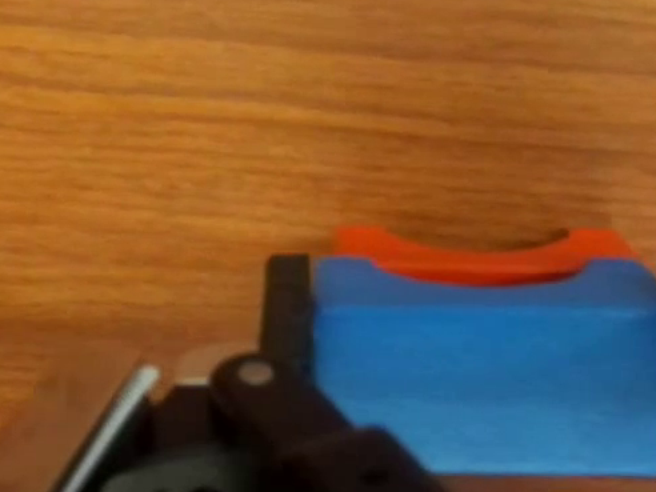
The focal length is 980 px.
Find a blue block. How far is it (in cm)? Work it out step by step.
Location: (500, 386)
Endpoints: (498, 473), (500, 286)
Size in the image = sqrt((500 - 498)**2 + (473 - 286)**2) = 187 px
Physical size ~ 3.0 cm
Distance = focal length * physical size / size in the image = 980 * 3.0 / 187 = 15.7 cm
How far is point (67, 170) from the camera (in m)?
0.22
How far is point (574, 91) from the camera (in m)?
0.21
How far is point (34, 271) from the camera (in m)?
0.23
